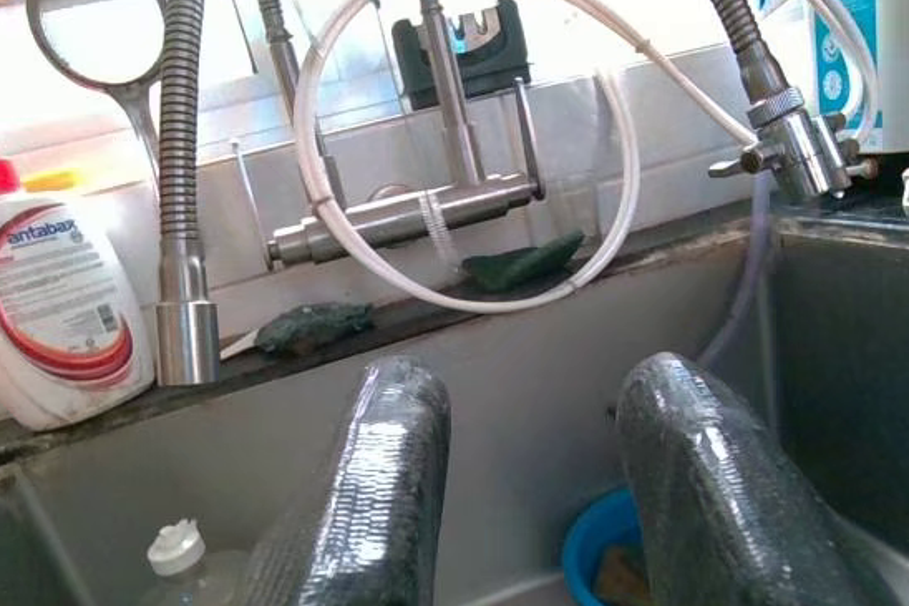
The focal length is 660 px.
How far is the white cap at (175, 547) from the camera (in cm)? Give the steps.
Actual size: about 3.1 cm
Opposite edges: (148, 559), (202, 537)
Size in the image = sqrt((202 - 148)^2 + (559 - 537)^2) = 58 px
Distance from the camera = focal length * actual size / size in the image = 660 * 3.1 / 58 = 35.3 cm
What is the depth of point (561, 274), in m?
0.445
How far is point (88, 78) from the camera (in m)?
0.403
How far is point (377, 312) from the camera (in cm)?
44.4
